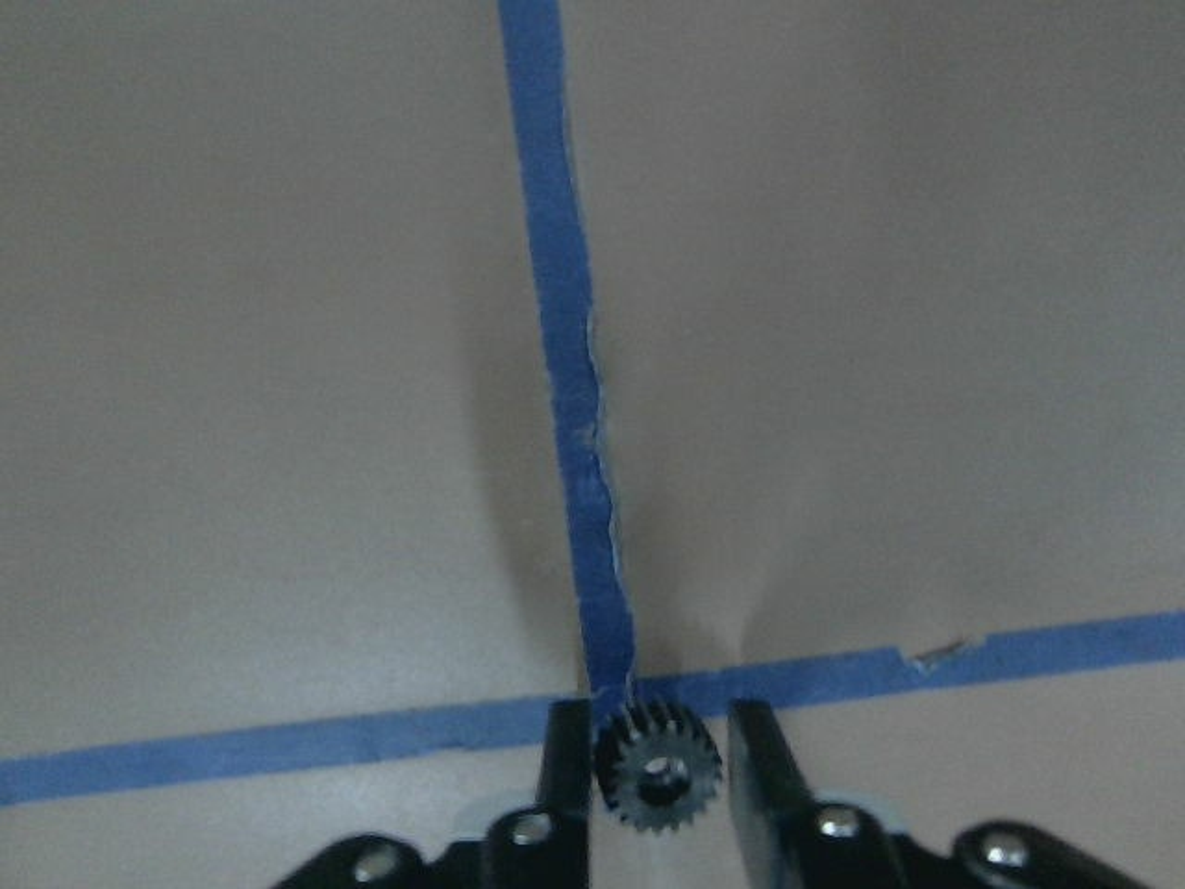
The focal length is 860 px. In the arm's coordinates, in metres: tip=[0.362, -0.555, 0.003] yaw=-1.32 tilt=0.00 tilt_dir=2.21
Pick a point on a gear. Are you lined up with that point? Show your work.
Gear: at (656, 751)
Going straight down, the gripper lands at: (659, 754)
Offset right in the image ≈ -0.002 m
Offset up in the image ≈ 0.006 m
Image right, in the arm's axes = (cos(yaw), sin(yaw)) = (cos(-1.32), sin(-1.32)) = (0.248, -0.969)
Image up, in the arm's axes = (-sin(yaw), cos(yaw)) = (0.969, 0.248)
Move = offset right × image right + offset up × image up = -0.002 × (0.248, -0.969) + 0.006 × (0.969, 0.248) = (0.005, 0.003) m
Target = tip + move = (0.362, -0.555) + (0.005, 0.003) = (0.367, -0.552) m
Distance to move = √(0.005² + 0.003²) = 0.006 m
Lined up (within 0.02 m)? 0.006 < 0.02, so yes
